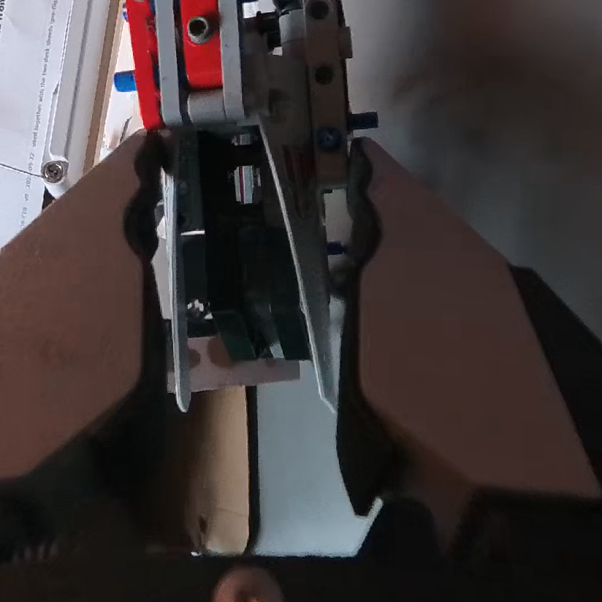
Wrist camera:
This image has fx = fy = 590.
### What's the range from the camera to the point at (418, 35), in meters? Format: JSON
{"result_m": 0.177}

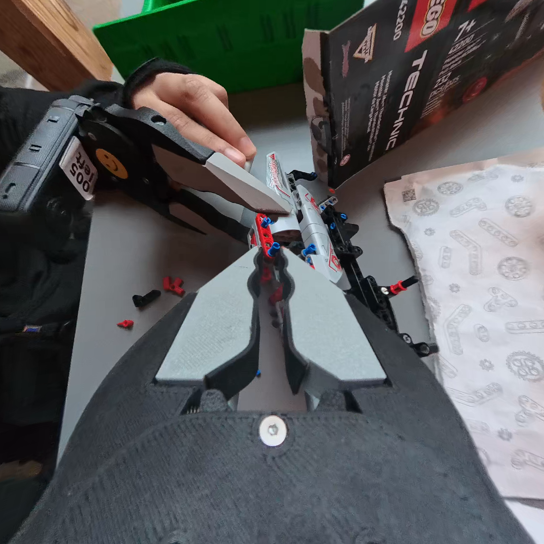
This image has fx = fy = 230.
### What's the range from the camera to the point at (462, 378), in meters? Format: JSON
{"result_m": 0.176}

